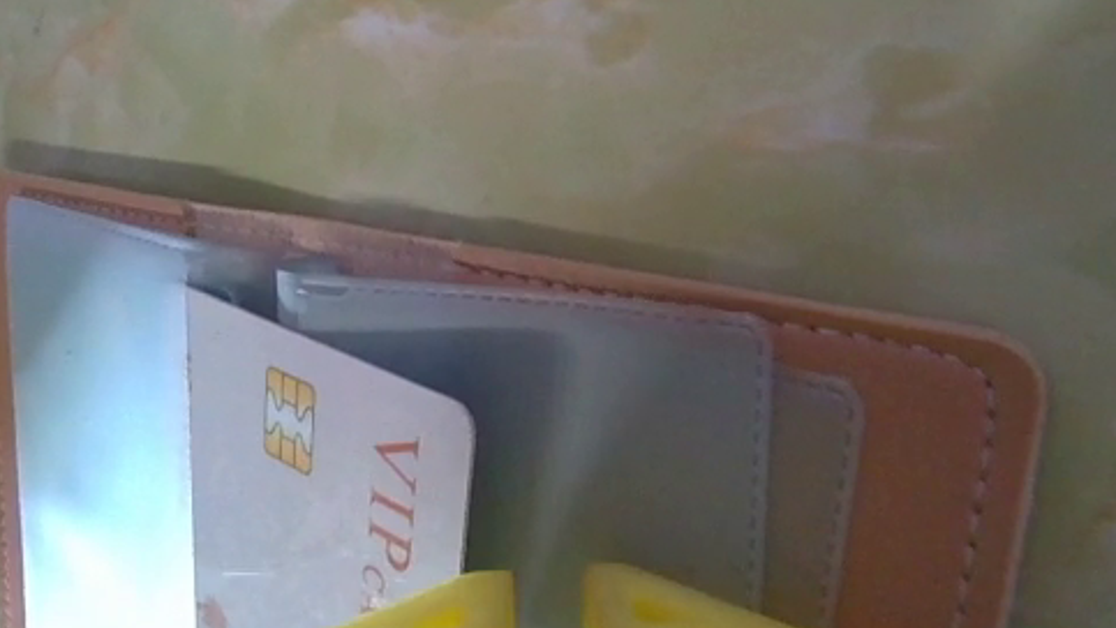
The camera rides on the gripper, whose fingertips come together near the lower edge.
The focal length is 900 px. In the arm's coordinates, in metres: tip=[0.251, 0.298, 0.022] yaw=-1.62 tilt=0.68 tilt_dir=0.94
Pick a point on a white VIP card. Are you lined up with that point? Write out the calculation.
White VIP card: at (331, 465)
Spot straight below the gripper: (594, 576)
Offset right in the image: about -0.035 m
Offset up in the image: about 0.008 m
Image right, in the arm's axes = (cos(yaw), sin(yaw)) = (cos(-1.62), sin(-1.62)) = (-0.049, -0.999)
Image up, in the arm's axes = (-sin(yaw), cos(yaw)) = (0.999, -0.049)
Move = offset right * image right + offset up * image up = -0.035 * (-0.049, -0.999) + 0.008 * (0.999, -0.049) = (0.010, 0.035) m
Goal = tip + move = (0.251, 0.298) + (0.010, 0.035) = (0.261, 0.333) m
Length of the move = sqrt(0.010^2 + 0.035^2) = 0.036 m
Lined up (within 0.02 m)? 0.036 >= 0.02, so no
